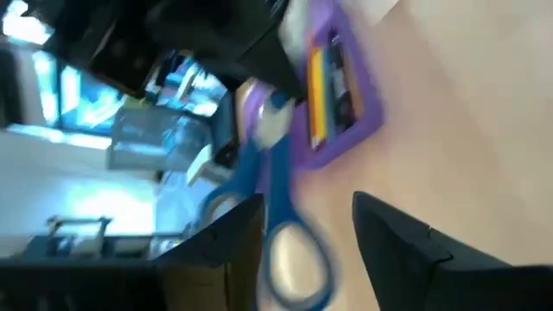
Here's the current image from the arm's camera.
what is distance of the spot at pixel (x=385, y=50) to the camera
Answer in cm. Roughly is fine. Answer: Estimated at 31 cm.
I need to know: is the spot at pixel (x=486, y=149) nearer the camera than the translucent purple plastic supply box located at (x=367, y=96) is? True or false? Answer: True
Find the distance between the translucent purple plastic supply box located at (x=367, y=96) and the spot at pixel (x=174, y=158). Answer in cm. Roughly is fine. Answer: About 164 cm, straight-line.
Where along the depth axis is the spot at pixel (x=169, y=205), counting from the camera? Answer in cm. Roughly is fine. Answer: Depth: 372 cm.
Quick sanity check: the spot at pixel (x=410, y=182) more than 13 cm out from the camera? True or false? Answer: True
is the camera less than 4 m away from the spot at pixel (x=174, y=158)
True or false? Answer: True
